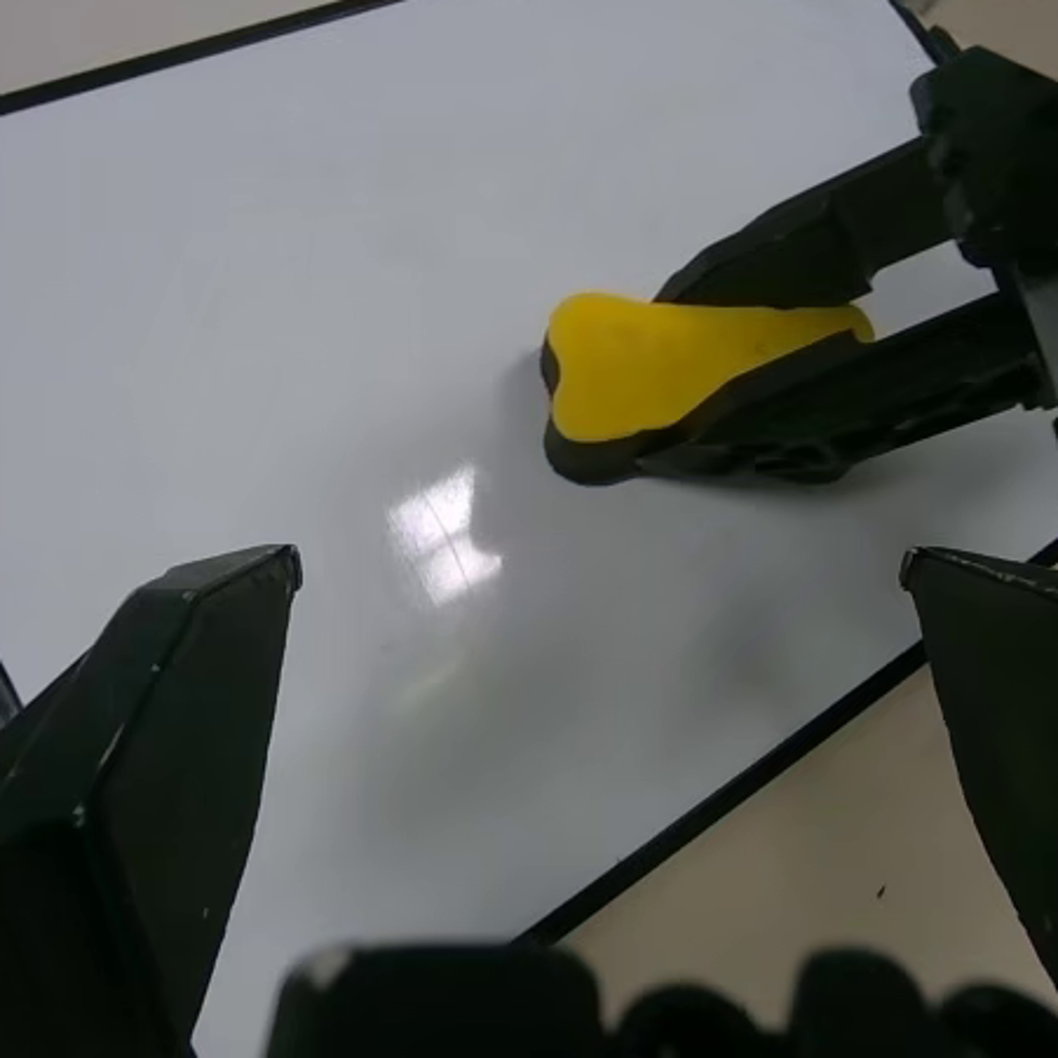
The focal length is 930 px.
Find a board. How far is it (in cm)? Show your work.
Location: (247, 285)
Edge pixels: (299, 30), (700, 800)
Span in pixels = sqrt((700 - 299)**2 + (800 - 30)**2) = 868 px
Real span ~ 17.9 cm
Depth = focal length * real span / span in pixels = 930 * 17.9 / 868 = 19.2 cm
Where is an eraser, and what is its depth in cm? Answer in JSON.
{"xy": [697, 364], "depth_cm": 17.2}
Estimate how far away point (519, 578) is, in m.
0.173
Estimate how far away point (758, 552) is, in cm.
18.4
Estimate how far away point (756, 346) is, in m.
0.177
